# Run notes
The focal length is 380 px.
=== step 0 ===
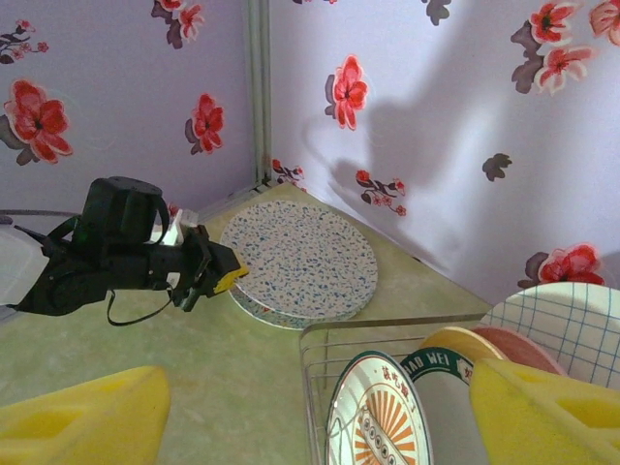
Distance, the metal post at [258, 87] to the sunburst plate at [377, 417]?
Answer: 619mm.
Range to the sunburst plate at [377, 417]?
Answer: 358mm.
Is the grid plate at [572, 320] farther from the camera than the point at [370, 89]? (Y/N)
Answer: N.
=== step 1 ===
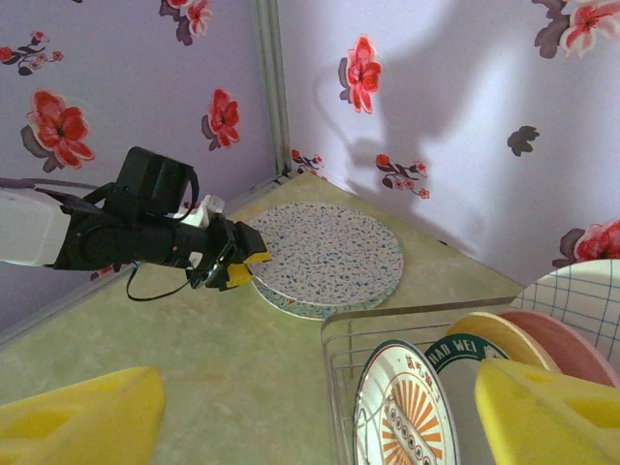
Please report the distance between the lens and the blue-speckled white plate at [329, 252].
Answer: 623mm.
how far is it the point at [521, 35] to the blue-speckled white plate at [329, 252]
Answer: 385mm.
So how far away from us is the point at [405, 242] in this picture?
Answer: 655mm.
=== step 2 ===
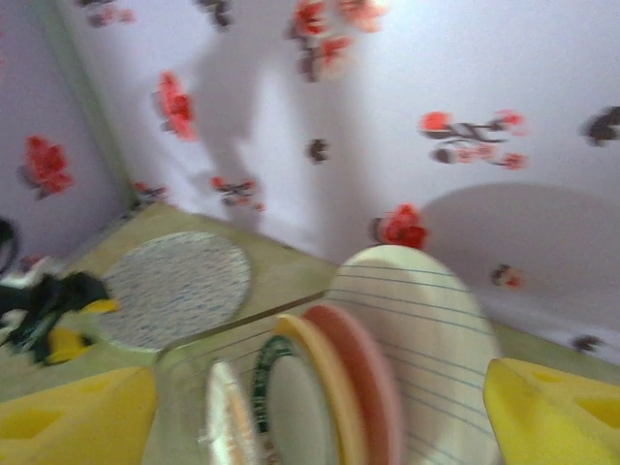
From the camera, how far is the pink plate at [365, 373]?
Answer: 321mm.
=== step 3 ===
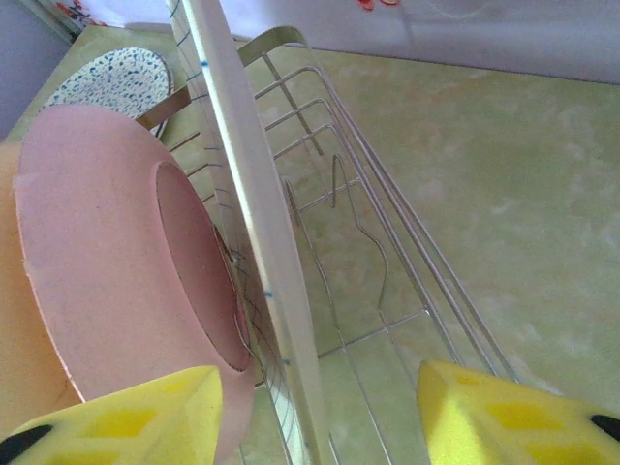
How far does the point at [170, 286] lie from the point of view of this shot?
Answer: 141mm.
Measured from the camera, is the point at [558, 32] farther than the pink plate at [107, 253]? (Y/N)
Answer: Y.
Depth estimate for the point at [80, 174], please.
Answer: 131mm.
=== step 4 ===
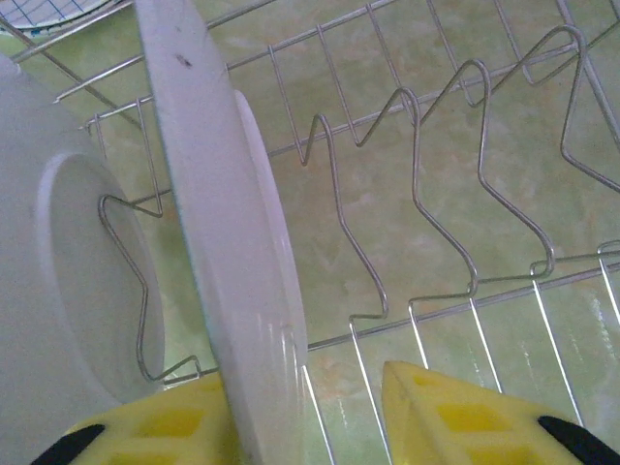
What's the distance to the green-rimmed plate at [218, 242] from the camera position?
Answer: 57mm.
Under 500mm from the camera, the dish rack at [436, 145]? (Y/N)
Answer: Y.
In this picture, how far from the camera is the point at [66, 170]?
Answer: 127mm.
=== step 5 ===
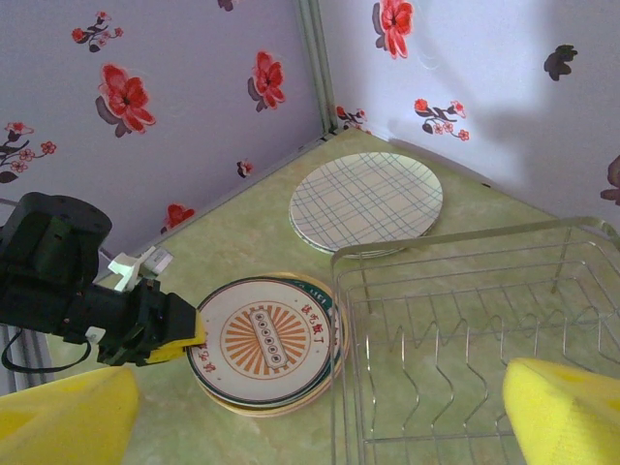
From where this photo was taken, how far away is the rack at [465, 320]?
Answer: 474mm.
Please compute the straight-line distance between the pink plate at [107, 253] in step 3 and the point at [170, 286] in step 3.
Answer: 26mm.
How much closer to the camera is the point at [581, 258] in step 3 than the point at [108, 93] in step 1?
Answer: 327mm.
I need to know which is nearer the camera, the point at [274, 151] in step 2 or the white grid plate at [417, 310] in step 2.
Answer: The white grid plate at [417, 310] in step 2.
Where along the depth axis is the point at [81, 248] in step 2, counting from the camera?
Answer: 764mm.
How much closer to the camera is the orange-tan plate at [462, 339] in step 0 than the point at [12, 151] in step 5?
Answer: 217mm.
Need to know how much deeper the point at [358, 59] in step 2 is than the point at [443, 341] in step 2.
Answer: 93mm.
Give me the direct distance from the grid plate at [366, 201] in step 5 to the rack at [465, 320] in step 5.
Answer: 255mm.
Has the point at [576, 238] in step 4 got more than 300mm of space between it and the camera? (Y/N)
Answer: N.
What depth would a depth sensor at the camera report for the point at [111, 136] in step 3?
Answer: 156mm.
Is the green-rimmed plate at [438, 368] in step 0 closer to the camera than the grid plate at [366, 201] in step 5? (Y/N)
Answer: Y.
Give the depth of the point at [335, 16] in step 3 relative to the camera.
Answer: 338mm.
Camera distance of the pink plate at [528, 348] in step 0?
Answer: 319mm.
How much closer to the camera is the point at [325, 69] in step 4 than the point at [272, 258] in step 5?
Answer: 376mm.
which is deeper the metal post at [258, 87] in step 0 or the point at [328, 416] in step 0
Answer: The metal post at [258, 87] in step 0.
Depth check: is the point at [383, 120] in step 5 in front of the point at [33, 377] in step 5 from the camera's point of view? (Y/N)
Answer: N.
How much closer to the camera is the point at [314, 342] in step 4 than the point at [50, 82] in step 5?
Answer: 332mm.
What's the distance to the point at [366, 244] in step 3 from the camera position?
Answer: 291mm.
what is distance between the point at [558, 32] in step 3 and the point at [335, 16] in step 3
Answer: 179mm.
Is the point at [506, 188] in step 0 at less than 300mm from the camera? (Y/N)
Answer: N.
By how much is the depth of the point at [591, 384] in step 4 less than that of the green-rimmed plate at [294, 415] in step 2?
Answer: 199mm.
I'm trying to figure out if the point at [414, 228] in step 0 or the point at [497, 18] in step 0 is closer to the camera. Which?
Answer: The point at [497, 18] in step 0.
